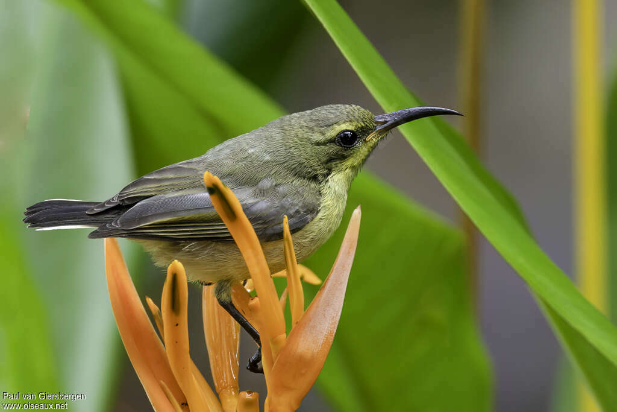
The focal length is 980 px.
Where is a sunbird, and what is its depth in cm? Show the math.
Location: (261, 184)
Edges: (35, 228), (458, 113)
Size in the image = sqrt((458 - 35)**2 + (228 - 113)**2) = 438 px
True size ~ 11.0 cm
Distance = focal length * true size / size in the image = 980 * 11.0 / 438 = 24.6 cm
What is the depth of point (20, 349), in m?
0.24
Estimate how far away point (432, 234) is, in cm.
32.1
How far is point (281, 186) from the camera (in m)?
0.25
